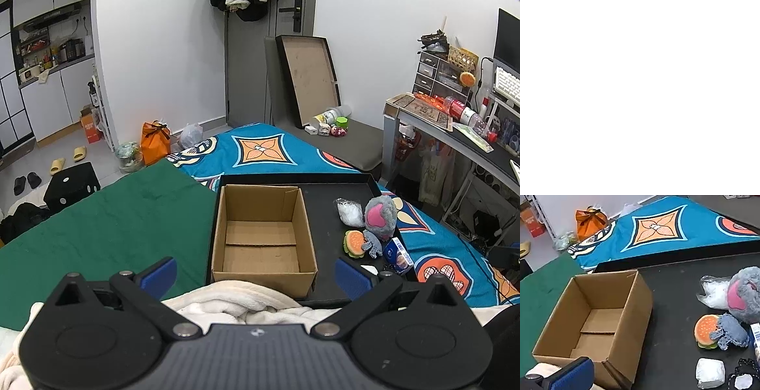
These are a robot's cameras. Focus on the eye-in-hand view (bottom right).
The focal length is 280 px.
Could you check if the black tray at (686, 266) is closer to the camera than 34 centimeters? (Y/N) N
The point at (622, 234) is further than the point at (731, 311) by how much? 40.8 centimeters, approximately.
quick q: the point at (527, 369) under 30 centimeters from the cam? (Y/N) N
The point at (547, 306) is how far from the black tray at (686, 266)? Approximately 38.9 centimeters.
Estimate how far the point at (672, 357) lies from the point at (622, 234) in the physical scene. Around 50.2 centimeters, point to point.
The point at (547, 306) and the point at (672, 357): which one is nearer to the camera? The point at (672, 357) is nearer.
